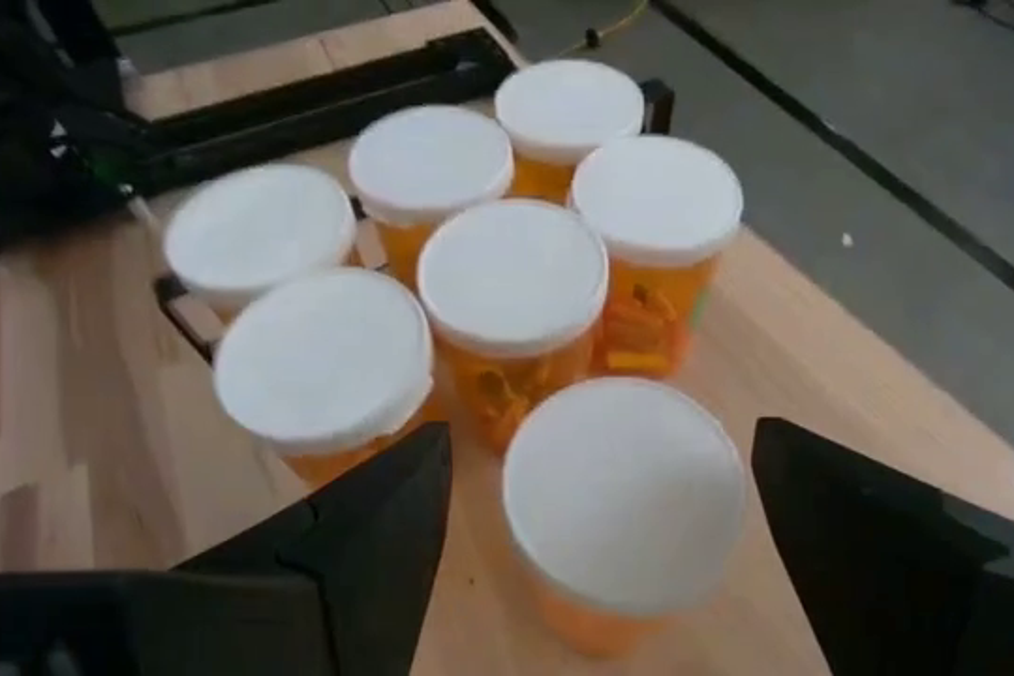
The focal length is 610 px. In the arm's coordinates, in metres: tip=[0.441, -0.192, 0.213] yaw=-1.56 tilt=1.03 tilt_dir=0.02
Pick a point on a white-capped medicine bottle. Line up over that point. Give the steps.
White-capped medicine bottle: pixel (622, 506)
Going straight down, the gripper lands at: (612, 459)
Gap right in the image ≈ 0.002 m
Gap up in the image ≈ -0.009 m
Image right, in the arm's axes = (cos(yaw), sin(yaw)) = (cos(-1.56), sin(-1.56)) = (0.011, -1.000)
Image up, in the arm's axes = (-sin(yaw), cos(yaw)) = (1.000, 0.011)
Move = gap right × image right + gap up × image up = 0.002 × (0.011, -1.000) + (-0.009) × (1.000, 0.011) = (-0.009, -0.002) m
Goal = tip + move = (0.441, -0.192) + (-0.009, -0.002) = (0.432, -0.194) m
Distance to move = √((-0.009)² + (-0.002)²) = 0.009 m
Already lined up (within 0.02 m)? 0.009 < 0.02, so yes
